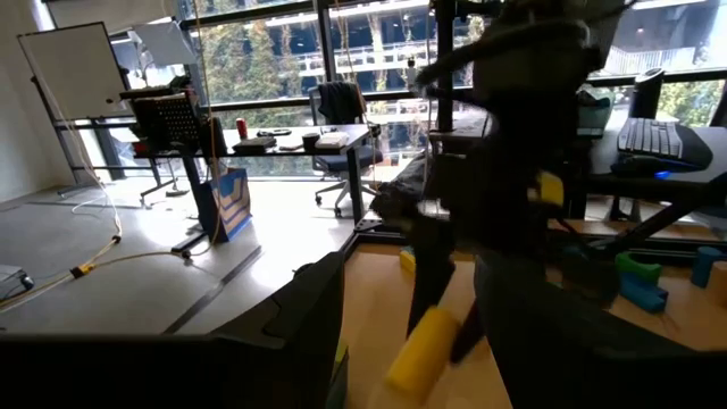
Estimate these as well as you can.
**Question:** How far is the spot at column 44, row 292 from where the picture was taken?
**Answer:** 242.8 cm.

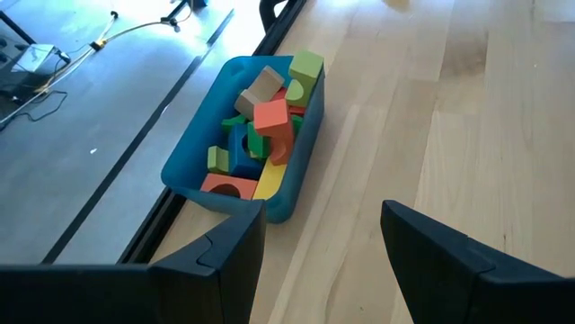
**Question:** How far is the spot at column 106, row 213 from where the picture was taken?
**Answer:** 149.4 cm.

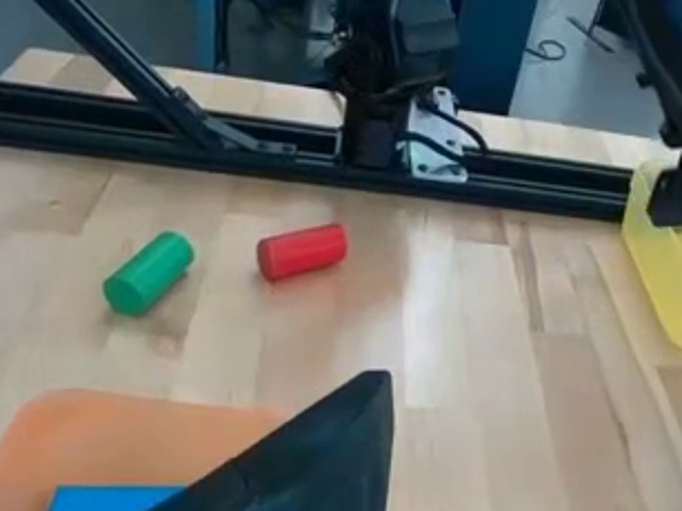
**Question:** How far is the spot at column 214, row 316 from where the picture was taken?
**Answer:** 50.5 cm.

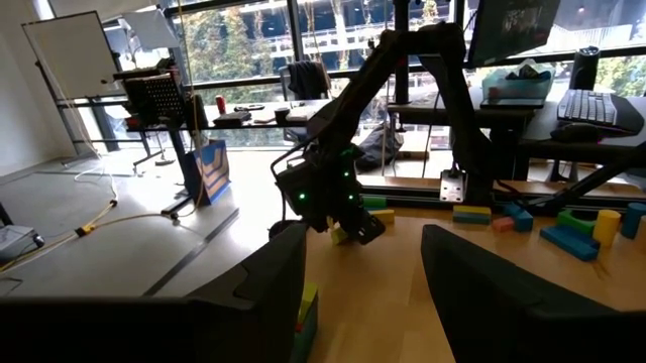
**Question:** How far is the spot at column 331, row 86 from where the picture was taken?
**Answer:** 333.0 cm.

